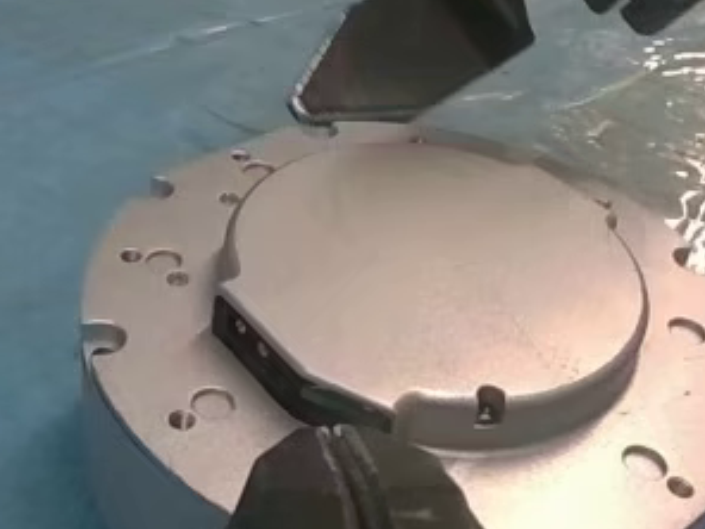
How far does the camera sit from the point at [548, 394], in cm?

Looks like 11.6 centimetres.

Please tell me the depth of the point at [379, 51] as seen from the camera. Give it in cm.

About 19.7 centimetres.

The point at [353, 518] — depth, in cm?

It's roughly 7.7 centimetres from the lens.

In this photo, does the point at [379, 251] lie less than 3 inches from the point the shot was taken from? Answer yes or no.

no

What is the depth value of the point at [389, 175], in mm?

It's about 149 millimetres away.

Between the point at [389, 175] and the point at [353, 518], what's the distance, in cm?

Looks like 8.0 centimetres.

